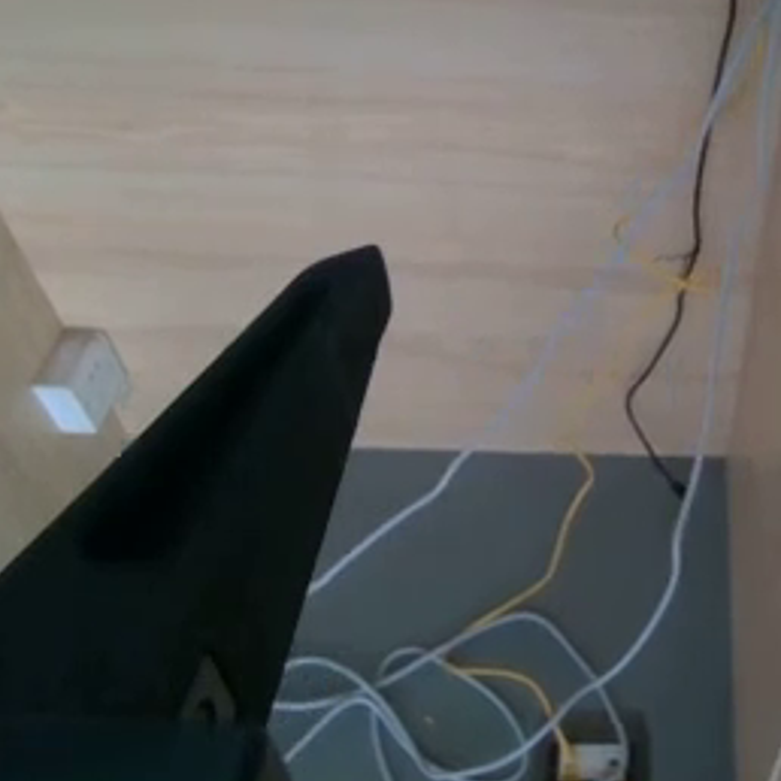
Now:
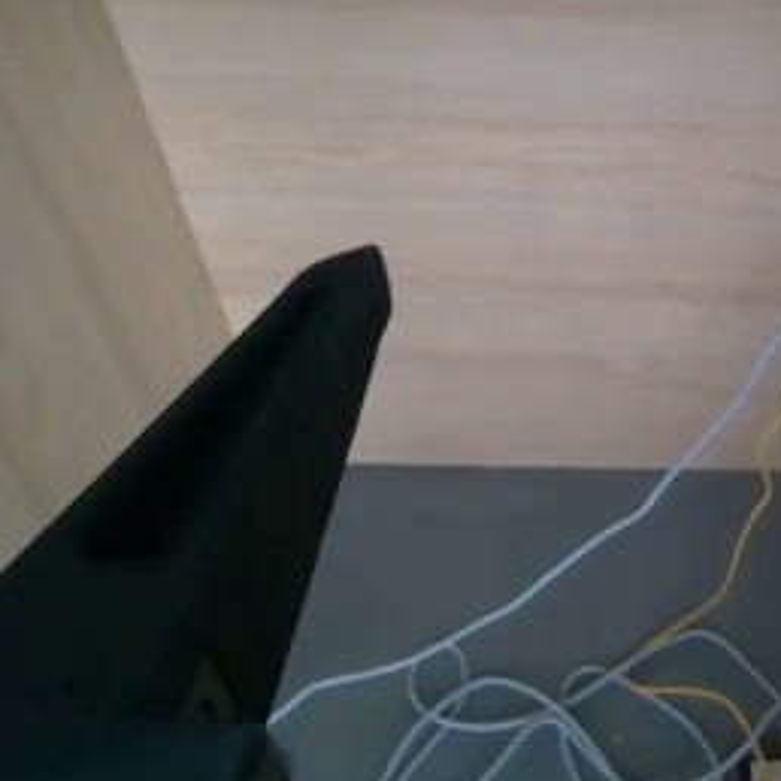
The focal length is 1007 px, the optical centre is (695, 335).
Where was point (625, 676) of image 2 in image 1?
[443, 657]
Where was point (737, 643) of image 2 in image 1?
[560, 625]
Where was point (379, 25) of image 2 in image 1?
out of view
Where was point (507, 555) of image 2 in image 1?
[340, 533]
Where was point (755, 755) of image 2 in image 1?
[557, 737]
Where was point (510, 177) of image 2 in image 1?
[300, 153]
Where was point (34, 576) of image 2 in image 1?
on the gripper
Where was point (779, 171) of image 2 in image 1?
[567, 149]
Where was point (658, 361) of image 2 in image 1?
[484, 342]
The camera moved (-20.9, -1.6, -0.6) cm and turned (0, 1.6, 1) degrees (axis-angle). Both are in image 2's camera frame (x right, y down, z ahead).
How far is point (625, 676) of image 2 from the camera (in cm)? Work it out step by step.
Match in image 1: (443, 657)
Lens distortion: small
Corrected for the turn = (443, 657) rotated by (0, -1.6, -1) degrees = (419, 664)
Disparity in x = 419 - 625 = -206 px
Pixels from centre = 419 - 695 = -276 px
Depth = (focal length · move right - pixels from centre · move ahead) / disparity = (1007 · (-20.9) - (-276) · (-0.6)) / (-206) = (-21046.3 - 165.6) / (-206) = -21211.9 / (-206) = 103.0 cm
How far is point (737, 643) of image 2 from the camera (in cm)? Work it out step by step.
Match in image 1: (560, 625)
Lens distortion: small
Corrected for the turn = (560, 625) rotated by (0, -1.6, -1) degrees = (536, 629)
Disparity in x = 536 - 737 = -201 px
Pixels from centre = 536 - 695 = -159 px
Depth = (focal length · move right - pixels from centre · move ahead) / disparity = (1007 · (-20.9) - (-159) · (-0.6)) / (-201) = (-21046.3 - 95.4) / (-201) = -21141.7 / (-201) = 105.2 cm
